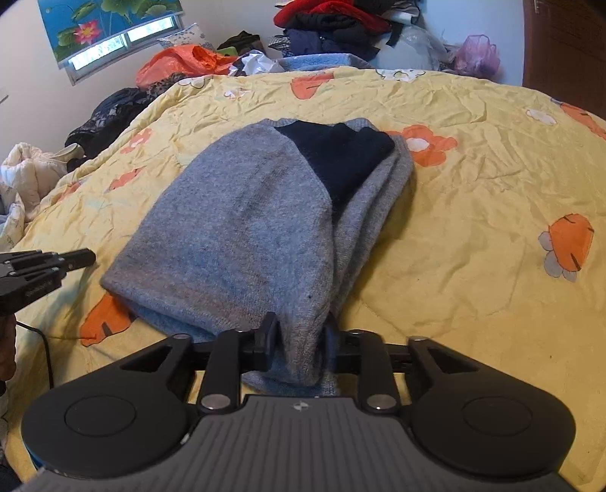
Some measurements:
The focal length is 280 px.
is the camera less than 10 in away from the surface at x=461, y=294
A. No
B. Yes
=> B.
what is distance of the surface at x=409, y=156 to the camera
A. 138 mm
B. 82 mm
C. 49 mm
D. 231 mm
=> D.
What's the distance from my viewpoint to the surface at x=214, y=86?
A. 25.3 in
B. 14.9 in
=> A.
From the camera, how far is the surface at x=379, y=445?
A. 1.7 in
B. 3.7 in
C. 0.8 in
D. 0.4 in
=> A.
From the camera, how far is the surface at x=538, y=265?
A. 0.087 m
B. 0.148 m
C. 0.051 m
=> B.
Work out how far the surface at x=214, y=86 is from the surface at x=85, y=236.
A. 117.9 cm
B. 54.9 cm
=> B.
